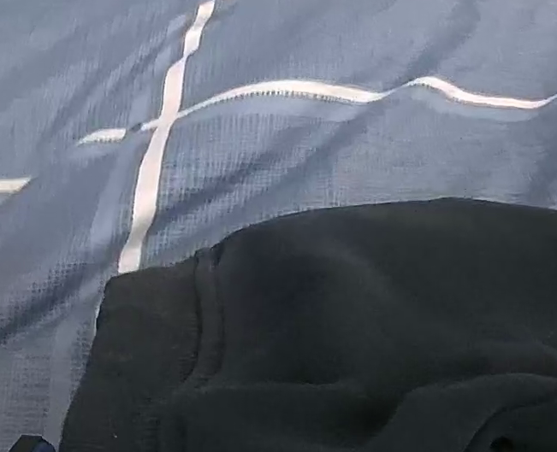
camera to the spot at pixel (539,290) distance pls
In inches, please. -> 5.3 in
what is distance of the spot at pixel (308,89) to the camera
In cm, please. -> 22.2 cm
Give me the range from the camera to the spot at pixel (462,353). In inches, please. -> 4.6 in
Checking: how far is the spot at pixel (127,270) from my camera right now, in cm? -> 17.9 cm
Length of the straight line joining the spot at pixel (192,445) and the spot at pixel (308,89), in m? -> 0.163 m
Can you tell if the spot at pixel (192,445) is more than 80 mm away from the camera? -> Yes
